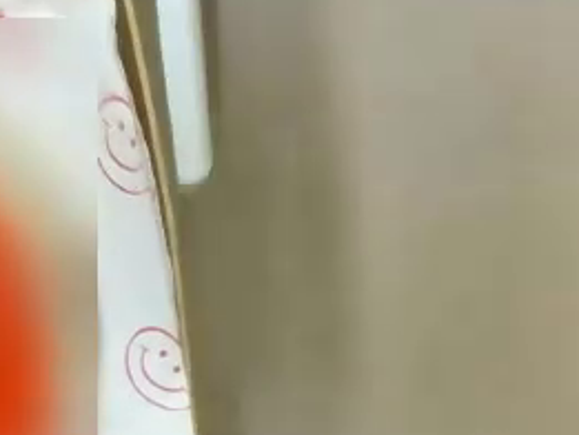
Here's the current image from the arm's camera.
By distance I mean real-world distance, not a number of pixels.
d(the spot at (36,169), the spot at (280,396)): 172 millimetres.
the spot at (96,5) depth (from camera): 128 millimetres.
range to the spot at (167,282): 138 millimetres.
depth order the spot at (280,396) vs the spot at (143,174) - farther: The spot at (280,396).
